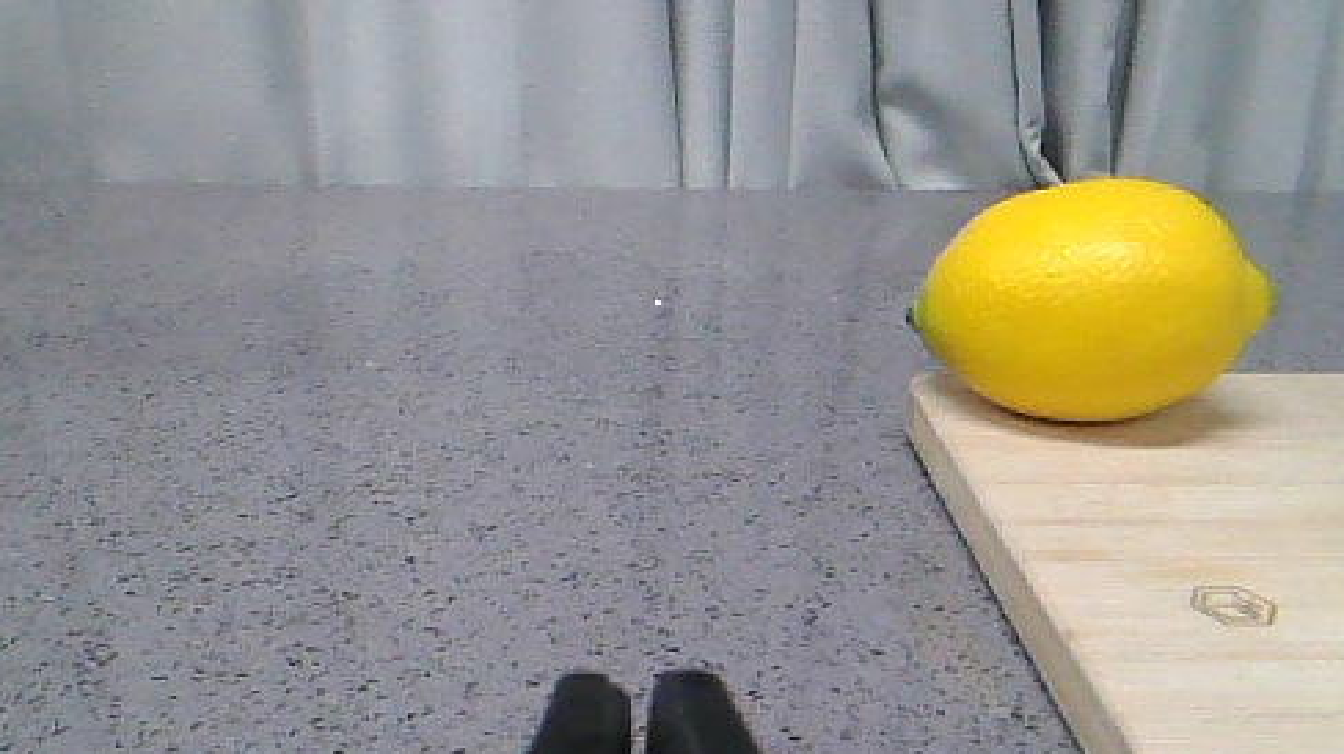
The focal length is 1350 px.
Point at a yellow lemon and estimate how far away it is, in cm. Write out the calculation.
Position in the image: (1094, 298)
Endpoints: (992, 402), (1196, 197)
Size in the image = √((1196 - 992)² + (402 - 197)²) = 289 px
Physical size ≈ 7.5 cm
Distance = focal length · physical size / size in the image = 1350 · 7.5 / 289 = 35.0 cm
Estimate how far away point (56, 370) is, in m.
0.463
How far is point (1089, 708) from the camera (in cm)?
26.5
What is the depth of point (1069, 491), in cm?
34.2
